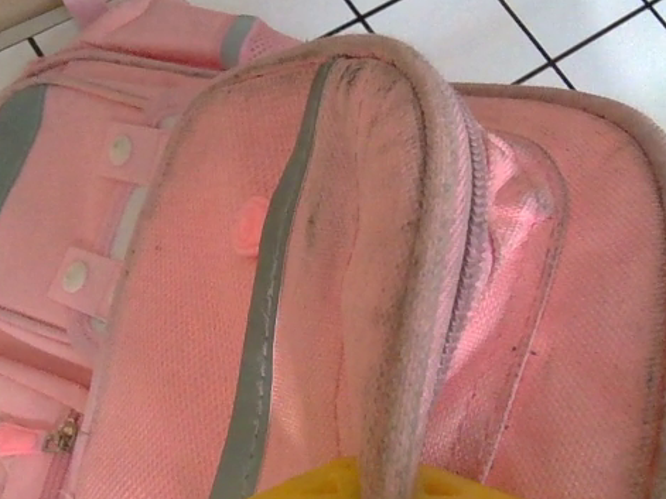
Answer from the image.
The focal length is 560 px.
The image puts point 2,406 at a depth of 0.30 metres.
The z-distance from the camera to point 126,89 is 0.34 metres.
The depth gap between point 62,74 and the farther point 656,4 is 0.06 metres.
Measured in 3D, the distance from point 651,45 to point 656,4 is 0.04 metres.
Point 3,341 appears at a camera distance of 0.31 metres.
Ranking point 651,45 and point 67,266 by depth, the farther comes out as point 651,45.
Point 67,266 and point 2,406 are 0.08 metres apart.
